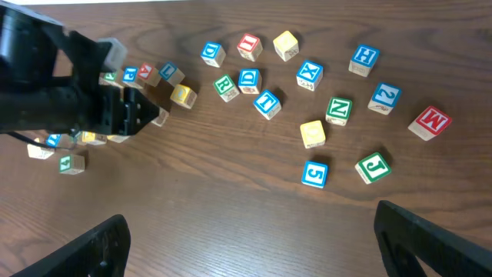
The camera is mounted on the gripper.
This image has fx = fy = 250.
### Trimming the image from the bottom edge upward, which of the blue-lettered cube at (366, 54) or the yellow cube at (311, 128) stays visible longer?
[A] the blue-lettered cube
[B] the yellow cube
A

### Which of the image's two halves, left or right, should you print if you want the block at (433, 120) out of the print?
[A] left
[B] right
A

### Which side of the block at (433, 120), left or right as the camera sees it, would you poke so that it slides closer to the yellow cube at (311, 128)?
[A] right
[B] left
A

